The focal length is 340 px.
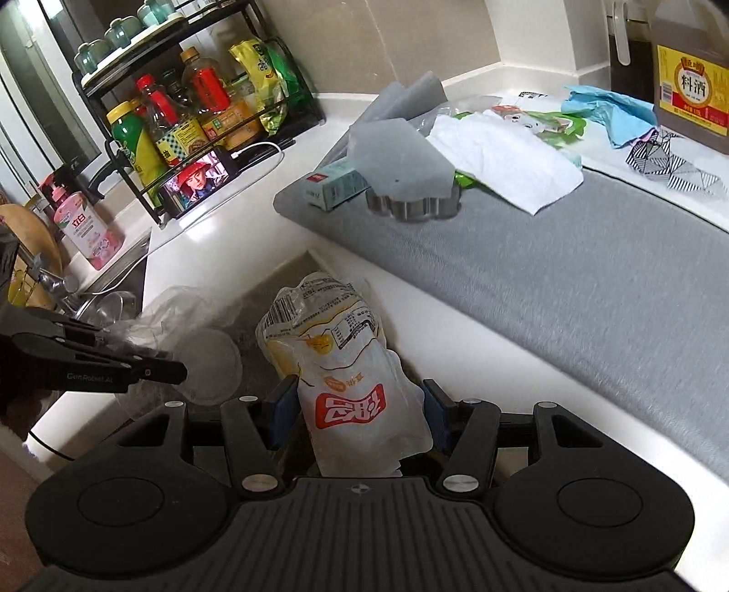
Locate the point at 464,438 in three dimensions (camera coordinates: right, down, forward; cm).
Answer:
(2.5, 3.3, 7.5)

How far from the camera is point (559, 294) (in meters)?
0.187

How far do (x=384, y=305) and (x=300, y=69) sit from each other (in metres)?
0.637

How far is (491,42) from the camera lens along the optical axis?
41.1 centimetres

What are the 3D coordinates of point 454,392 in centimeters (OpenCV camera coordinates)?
(5.4, 5.2, 18.6)

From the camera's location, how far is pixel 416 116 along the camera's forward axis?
1.364ft

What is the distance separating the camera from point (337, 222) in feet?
1.020

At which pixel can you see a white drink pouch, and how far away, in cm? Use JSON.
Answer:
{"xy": [342, 365], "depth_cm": 14.0}

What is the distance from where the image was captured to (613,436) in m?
0.131

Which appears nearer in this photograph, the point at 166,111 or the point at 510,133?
the point at 510,133

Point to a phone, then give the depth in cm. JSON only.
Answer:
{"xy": [197, 183], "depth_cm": 58.4}

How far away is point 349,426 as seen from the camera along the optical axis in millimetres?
122

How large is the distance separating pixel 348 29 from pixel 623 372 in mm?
531

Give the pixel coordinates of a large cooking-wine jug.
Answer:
(691, 83)

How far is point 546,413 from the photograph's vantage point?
81mm

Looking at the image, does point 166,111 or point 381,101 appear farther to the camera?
point 166,111

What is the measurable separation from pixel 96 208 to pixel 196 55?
17.62 inches

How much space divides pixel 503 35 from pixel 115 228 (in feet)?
3.054

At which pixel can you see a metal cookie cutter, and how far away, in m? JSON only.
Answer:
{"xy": [411, 208], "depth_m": 0.270}

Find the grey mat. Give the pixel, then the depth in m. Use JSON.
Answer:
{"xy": [570, 274], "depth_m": 0.197}

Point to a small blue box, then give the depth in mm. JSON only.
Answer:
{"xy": [338, 185], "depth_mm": 311}

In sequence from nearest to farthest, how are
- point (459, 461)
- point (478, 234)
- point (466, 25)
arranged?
1. point (459, 461)
2. point (478, 234)
3. point (466, 25)

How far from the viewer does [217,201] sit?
0.563 meters
